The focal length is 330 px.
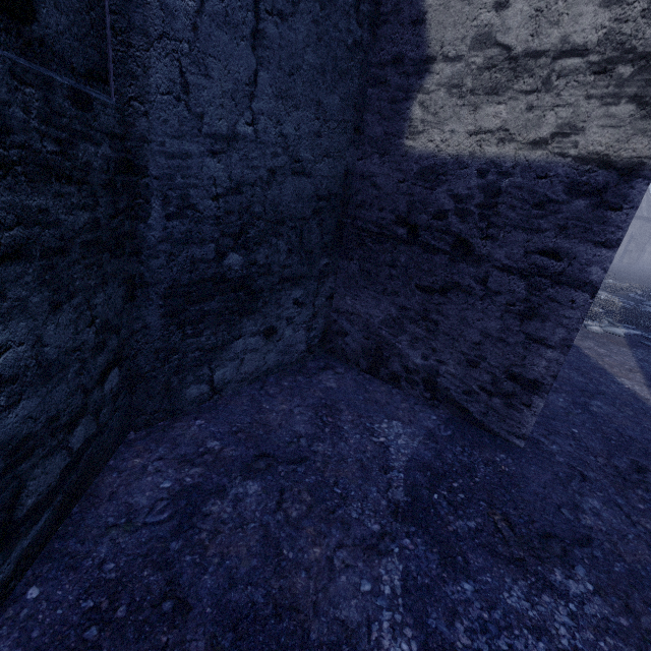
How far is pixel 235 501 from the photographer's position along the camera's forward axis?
2168 mm

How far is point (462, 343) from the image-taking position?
10.9 ft

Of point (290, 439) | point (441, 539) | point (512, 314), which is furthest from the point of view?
point (512, 314)

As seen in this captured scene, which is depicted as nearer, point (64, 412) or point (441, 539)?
point (64, 412)

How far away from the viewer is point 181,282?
2.46 meters

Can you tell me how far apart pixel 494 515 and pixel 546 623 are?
66 centimetres

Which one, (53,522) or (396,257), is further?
(396,257)

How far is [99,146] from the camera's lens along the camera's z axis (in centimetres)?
166

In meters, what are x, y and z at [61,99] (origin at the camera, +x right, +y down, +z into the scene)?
(-1.13, -0.97, 1.40)

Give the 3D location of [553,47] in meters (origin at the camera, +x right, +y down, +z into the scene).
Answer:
(1.73, -2.11, 2.46)

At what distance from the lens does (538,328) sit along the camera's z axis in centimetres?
290

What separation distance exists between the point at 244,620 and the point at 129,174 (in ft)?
8.18

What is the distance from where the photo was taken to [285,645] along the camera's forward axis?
60.0 inches

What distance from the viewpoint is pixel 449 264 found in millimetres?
3246

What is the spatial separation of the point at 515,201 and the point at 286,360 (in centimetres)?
277

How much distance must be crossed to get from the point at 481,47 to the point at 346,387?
3376 mm

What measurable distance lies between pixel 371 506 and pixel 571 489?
6.04ft

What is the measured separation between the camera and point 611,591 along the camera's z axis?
2.02 m

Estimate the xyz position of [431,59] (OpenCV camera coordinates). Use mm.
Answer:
(967, -2420, 2961)

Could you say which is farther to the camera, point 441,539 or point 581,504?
point 581,504

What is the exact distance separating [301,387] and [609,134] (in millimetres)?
3358

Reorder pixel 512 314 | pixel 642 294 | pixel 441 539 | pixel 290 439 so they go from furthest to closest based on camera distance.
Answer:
1. pixel 642 294
2. pixel 512 314
3. pixel 290 439
4. pixel 441 539

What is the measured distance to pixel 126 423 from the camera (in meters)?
2.49
